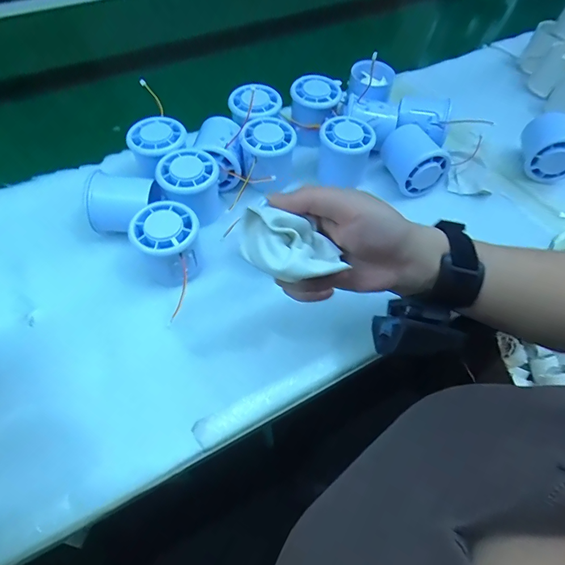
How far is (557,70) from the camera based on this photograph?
0.522 metres

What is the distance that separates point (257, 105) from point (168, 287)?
217 millimetres

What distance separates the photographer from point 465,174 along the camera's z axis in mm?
438

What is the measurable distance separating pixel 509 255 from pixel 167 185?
285 mm

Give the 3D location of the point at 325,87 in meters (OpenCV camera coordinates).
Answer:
(0.048, -0.216, 0.435)

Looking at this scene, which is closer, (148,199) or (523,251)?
(523,251)

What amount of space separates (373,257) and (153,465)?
0.216 m

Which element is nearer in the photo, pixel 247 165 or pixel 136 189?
pixel 136 189

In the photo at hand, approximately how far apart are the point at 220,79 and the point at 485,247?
0.883 meters

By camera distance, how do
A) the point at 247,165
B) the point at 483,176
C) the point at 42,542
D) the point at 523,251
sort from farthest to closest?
1. the point at 483,176
2. the point at 247,165
3. the point at 523,251
4. the point at 42,542

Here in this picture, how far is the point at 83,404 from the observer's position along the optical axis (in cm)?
30.6

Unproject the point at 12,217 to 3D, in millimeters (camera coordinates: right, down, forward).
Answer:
(-277, -67, 403)

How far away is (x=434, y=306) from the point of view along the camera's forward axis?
28.2cm

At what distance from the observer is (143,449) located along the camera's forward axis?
0.956 feet

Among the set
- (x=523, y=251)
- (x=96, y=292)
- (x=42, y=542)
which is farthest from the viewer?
(x=96, y=292)

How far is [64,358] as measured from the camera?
32.2 cm

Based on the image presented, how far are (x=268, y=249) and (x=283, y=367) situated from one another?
0.138 m

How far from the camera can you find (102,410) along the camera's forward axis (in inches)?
11.99

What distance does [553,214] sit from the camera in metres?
0.429

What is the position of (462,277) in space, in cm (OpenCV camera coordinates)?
(12.0, -0.4, 26.2)

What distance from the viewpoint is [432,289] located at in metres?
0.271

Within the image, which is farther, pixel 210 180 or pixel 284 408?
pixel 210 180

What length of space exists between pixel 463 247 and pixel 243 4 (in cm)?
109.0
